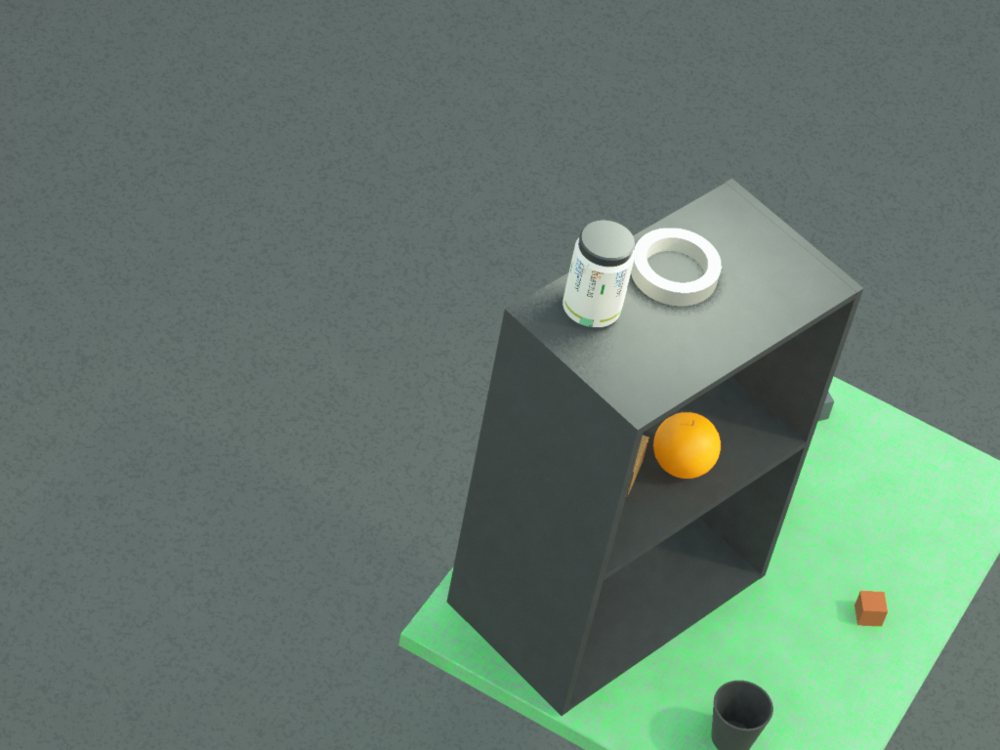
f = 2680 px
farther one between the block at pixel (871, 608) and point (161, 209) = point (161, 209)
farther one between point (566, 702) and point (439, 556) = point (439, 556)
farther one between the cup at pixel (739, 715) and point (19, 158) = point (19, 158)
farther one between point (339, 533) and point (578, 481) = point (339, 533)
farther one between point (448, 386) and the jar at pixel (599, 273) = point (448, 386)
